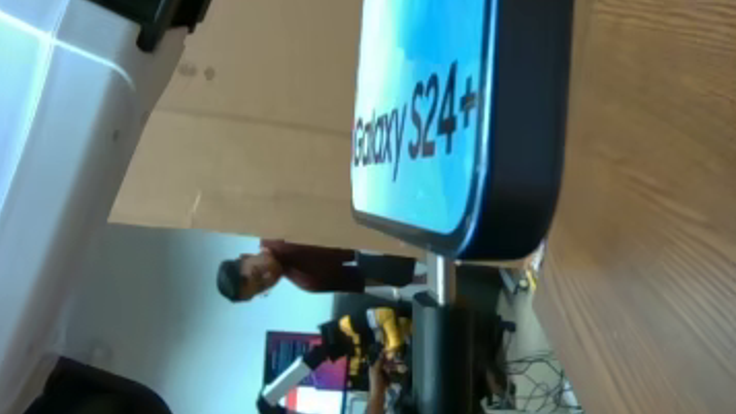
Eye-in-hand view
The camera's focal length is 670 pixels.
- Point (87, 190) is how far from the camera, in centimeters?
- 24.6cm
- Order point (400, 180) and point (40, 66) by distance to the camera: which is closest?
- Point (400, 180)
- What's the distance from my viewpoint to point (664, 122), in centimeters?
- 54.4cm
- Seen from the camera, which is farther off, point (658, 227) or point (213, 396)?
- Point (213, 396)
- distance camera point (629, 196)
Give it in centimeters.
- 59.8cm
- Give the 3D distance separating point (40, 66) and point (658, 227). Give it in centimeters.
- 46.8cm
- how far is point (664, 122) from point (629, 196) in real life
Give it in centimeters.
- 8.3cm
